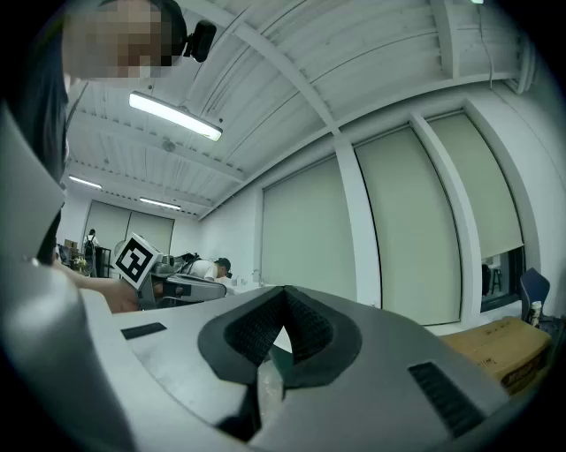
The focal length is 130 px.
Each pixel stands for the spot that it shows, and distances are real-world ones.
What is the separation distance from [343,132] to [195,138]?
2034 mm

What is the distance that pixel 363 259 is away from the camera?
1110 mm

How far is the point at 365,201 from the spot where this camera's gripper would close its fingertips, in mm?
1363

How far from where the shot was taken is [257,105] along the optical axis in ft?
4.04

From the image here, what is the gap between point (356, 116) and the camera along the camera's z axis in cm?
115.6

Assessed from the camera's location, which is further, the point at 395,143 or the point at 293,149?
the point at 293,149

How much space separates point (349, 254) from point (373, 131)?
145.9 cm

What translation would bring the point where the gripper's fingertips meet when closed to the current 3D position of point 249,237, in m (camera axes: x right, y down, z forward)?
(-0.594, 0.224, 2.232)

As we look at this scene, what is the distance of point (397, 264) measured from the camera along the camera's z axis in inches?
39.05

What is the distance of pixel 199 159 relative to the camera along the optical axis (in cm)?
187.1

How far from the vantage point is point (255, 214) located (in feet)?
7.70

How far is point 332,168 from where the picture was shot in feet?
5.39

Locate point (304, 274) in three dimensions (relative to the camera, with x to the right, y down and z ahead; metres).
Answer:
(0.276, 0.685, 1.658)

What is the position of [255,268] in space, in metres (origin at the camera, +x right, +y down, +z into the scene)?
(-0.477, 0.784, 2.158)

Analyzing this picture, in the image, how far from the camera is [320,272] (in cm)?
152.2

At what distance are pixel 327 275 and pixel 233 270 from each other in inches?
74.96

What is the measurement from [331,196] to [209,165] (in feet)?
6.59

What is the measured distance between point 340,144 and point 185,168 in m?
2.73

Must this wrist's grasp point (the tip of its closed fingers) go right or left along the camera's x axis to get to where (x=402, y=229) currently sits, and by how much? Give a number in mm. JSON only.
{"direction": "right", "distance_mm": 1127}

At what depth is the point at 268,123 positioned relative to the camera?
58.77 inches

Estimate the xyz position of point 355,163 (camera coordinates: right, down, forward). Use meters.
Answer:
(0.790, -0.642, 1.286)

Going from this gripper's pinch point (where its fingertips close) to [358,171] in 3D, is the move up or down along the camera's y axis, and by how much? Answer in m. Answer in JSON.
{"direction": "up", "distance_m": 0.592}

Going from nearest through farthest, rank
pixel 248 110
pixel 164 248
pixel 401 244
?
pixel 401 244 < pixel 248 110 < pixel 164 248

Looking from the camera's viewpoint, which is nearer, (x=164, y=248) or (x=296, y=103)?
(x=296, y=103)

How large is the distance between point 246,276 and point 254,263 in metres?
0.33

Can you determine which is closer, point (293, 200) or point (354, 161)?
point (354, 161)

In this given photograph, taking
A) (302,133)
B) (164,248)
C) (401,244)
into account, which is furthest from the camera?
(164,248)
